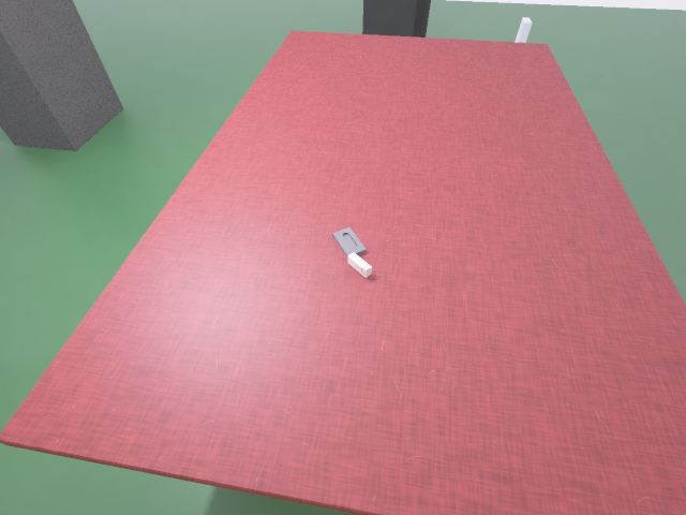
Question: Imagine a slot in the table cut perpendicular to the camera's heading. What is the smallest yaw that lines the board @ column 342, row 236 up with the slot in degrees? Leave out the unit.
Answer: 63

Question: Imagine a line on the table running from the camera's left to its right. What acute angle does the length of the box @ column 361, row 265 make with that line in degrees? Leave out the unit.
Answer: 48

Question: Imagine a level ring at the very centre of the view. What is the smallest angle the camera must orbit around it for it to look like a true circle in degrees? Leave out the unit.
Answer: 41

